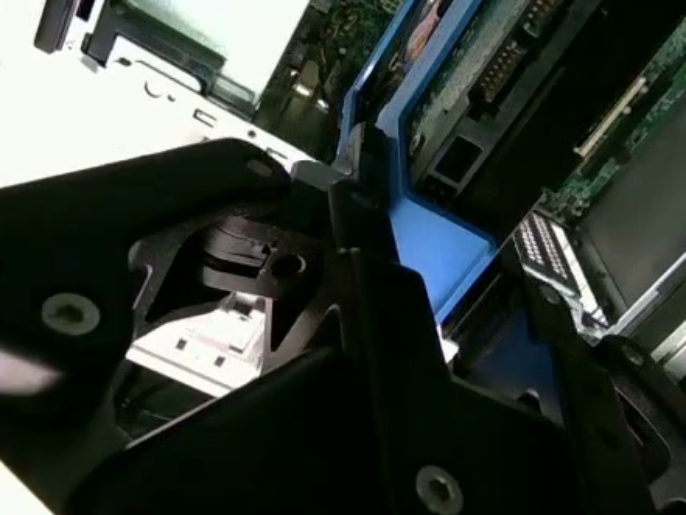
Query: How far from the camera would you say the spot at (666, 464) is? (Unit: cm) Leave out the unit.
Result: 10.6
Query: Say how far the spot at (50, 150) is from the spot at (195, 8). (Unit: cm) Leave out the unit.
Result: 28.3
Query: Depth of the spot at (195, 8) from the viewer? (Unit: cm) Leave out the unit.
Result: 28.2
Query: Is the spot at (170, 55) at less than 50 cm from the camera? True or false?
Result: True.
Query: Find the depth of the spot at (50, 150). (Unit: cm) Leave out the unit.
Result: 50.7
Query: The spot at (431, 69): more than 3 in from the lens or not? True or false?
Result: True.
